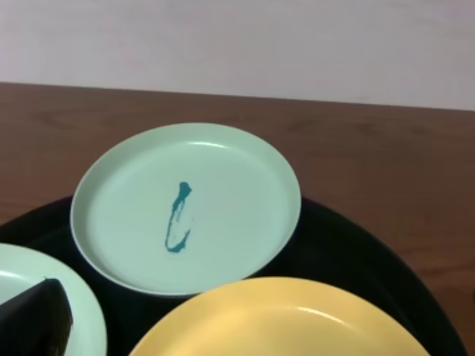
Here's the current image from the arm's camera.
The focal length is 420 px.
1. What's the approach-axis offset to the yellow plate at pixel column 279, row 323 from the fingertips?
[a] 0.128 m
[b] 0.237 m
[a] 0.128 m
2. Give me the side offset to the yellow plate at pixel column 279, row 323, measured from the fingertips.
right 0.010 m
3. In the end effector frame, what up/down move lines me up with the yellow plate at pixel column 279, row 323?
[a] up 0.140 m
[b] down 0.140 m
[b] down 0.140 m
